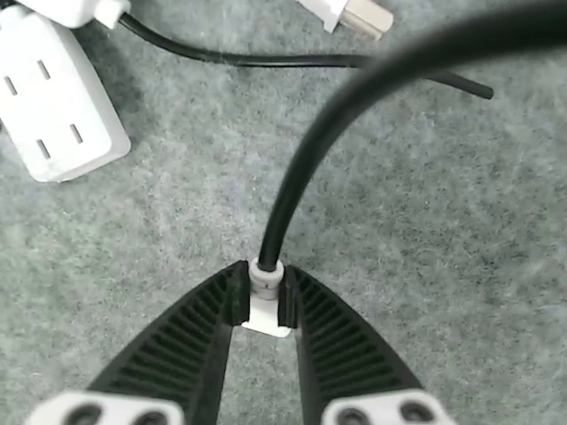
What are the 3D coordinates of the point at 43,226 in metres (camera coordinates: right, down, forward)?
(-0.095, 0.005, 0.154)

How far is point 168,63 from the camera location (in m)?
0.144

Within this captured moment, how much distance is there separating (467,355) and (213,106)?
0.478ft

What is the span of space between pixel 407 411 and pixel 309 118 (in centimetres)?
10.6

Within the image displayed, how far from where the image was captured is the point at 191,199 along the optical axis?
0.154 meters

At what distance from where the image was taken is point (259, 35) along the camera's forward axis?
14.3 cm

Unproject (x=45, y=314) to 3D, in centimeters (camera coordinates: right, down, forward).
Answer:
(-9.9, 4.1, 16.1)

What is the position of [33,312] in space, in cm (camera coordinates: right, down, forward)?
(-10.4, 4.0, 16.0)

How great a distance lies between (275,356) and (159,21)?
0.447ft

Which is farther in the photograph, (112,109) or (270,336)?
(270,336)

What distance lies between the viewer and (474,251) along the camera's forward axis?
0.162 m

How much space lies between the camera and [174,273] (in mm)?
159

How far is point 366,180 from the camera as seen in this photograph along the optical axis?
0.155 m

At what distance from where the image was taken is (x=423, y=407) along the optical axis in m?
0.074

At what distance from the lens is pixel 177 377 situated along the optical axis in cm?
8.2

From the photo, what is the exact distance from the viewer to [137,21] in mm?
134

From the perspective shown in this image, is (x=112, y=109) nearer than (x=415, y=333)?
Yes

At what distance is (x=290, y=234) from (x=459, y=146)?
73 mm

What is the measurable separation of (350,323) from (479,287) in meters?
0.089

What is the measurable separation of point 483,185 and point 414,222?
0.030 metres
